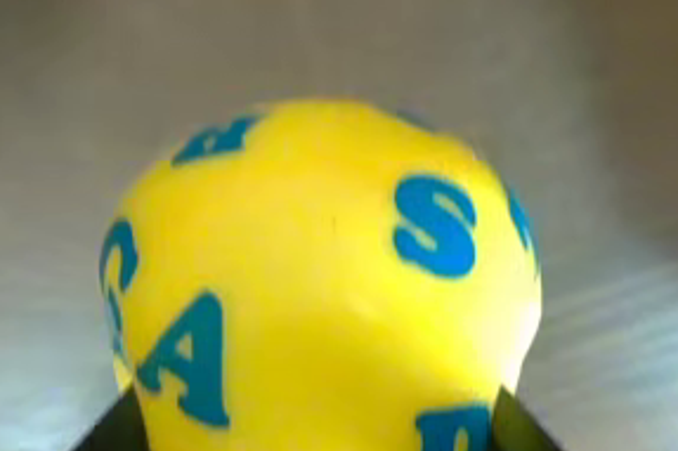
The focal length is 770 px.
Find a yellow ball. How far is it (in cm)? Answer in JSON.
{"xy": [324, 284], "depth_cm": 7.4}
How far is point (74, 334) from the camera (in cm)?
21.5
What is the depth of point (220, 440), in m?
0.072
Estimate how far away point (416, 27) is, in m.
0.192
